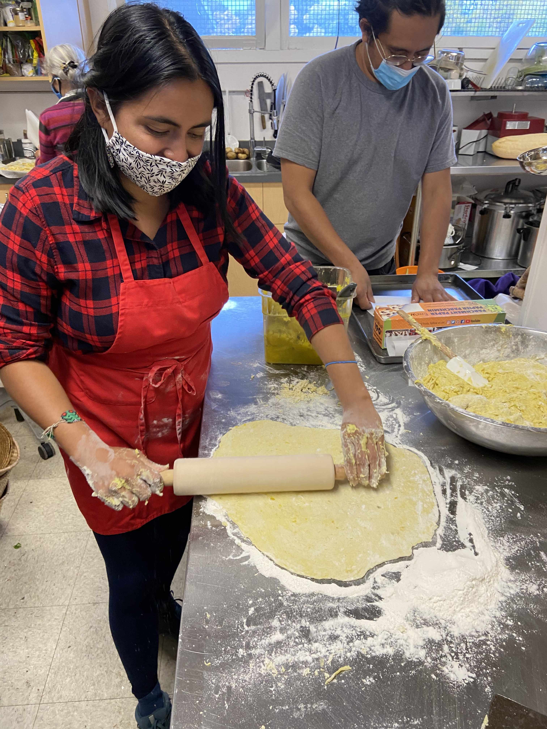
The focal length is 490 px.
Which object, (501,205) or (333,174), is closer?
(333,174)

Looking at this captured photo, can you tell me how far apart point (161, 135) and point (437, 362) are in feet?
2.75

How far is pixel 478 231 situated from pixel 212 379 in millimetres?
2774

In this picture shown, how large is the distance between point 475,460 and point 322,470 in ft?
1.20

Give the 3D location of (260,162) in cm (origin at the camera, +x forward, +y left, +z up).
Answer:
(359, 10, 148)

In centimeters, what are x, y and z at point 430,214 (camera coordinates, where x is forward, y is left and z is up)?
(195, -63, 60)

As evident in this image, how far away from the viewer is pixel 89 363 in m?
1.10

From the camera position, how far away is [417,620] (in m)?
0.75

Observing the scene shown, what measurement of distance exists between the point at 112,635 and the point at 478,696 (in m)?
0.92

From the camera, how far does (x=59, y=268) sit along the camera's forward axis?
3.16 ft

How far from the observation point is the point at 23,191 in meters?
0.94

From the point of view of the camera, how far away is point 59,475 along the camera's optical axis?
93.5 inches

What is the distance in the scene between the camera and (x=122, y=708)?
1.49 meters

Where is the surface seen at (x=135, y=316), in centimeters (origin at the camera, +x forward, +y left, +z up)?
(101, 28, 10)

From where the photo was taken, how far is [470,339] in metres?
1.34

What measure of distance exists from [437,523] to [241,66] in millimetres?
3662

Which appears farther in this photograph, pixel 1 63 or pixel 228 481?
pixel 1 63

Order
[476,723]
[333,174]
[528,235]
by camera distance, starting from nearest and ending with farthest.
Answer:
1. [476,723]
2. [333,174]
3. [528,235]

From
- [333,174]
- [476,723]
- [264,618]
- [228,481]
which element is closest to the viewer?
[476,723]

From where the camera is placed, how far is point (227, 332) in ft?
5.23

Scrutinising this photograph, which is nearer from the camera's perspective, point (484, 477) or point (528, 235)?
point (484, 477)

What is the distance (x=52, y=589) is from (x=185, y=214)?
5.00 ft

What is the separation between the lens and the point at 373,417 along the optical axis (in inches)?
42.9
